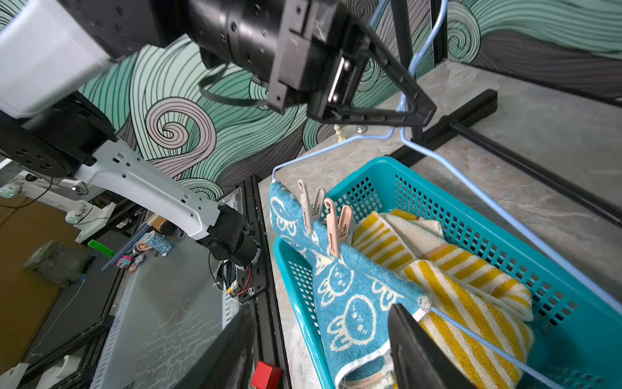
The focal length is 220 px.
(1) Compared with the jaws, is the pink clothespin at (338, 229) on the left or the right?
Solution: Easy: right.
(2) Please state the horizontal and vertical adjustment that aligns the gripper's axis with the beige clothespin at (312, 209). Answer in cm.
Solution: It's 0.8 centimeters left and 5.6 centimeters down in the gripper's frame.
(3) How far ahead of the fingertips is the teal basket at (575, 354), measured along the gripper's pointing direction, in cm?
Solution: Still 6.3 centimeters.
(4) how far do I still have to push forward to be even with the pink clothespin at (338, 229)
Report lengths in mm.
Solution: 142 millimeters from the fingertips.
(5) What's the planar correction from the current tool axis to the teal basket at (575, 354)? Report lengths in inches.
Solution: In the end effector's frame, pointing the fingers straight at the teal basket at (575, 354) calls for a shift of 9.8 inches right and 5.4 inches down.
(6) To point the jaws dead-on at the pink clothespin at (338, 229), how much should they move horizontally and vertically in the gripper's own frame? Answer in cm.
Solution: To center the pink clothespin at (338, 229) on the tool axis, the gripper moves 2.3 centimeters right and 5.7 centimeters down.
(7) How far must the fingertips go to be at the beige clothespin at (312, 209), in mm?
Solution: Looks like 187 millimeters.
